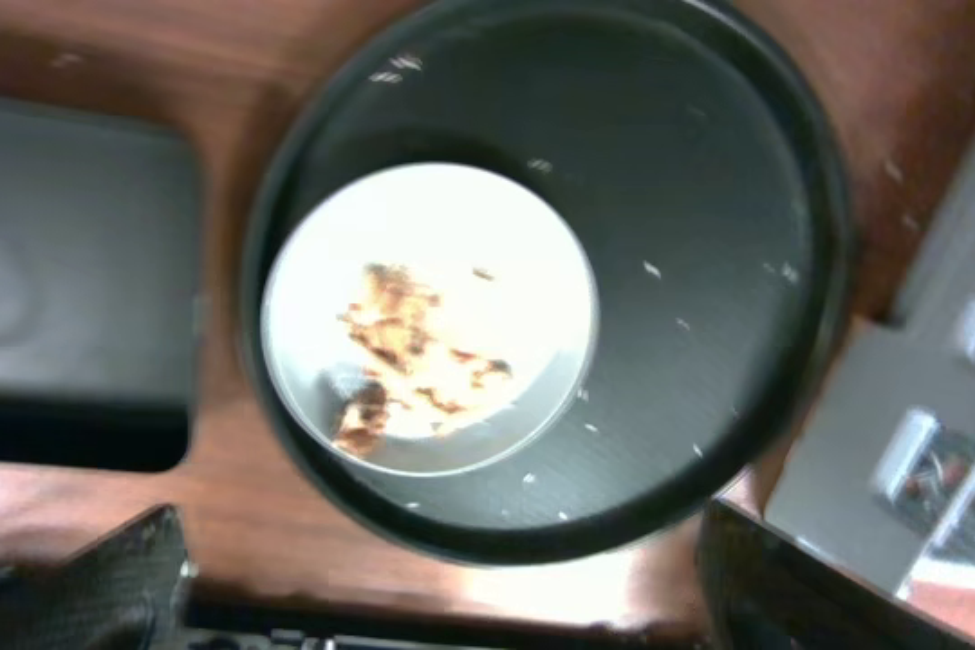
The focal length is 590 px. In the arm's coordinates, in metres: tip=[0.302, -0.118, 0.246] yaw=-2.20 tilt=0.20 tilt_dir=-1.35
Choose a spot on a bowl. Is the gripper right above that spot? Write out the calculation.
Bowl: at (441, 219)
Where the gripper would land: (386, 253)
Gap right in the image ≈ 0.031 m
Gap up in the image ≈ 0.019 m
Image right, in the arm's axes = (cos(yaw), sin(yaw)) = (cos(-2.20), sin(-2.20)) = (-0.589, -0.808)
Image up, in the arm's axes = (-sin(yaw), cos(yaw)) = (0.808, -0.589)
Move = gap right × image right + gap up × image up = 0.031 × (-0.589, -0.808) + 0.019 × (0.808, -0.589) = (-0.003, -0.036) m
New position = tip + move = (0.302, -0.118) + (-0.003, -0.036) = (0.299, -0.154) m
Length of the move = √((-0.003)² + (-0.036)²) = 0.036 m
Lined up (within 0.02 m)? 0.036 ≥ 0.02, so no
